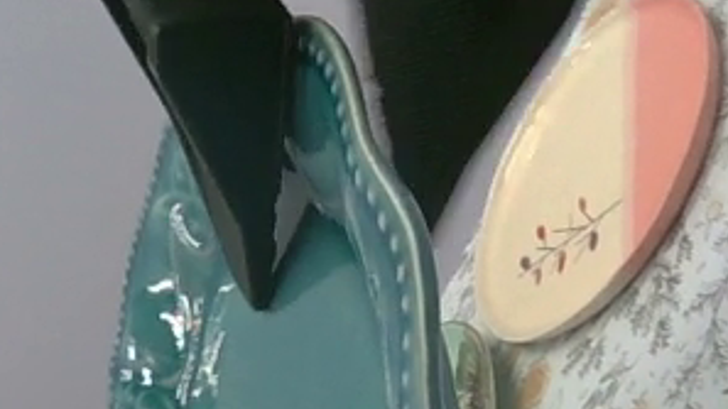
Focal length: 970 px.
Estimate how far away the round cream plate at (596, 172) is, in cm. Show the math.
True size ~ 20.4 cm
Edges: (501, 339), (695, 1)
Apparent size = sqrt((695 - 501)**2 + (339 - 1)**2) = 390 px
Distance = focal length * true size / apparent size = 970 * 20.4 / 390 = 50.7 cm
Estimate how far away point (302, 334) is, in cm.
18.8
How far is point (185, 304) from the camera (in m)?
0.225
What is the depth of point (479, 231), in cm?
66.0
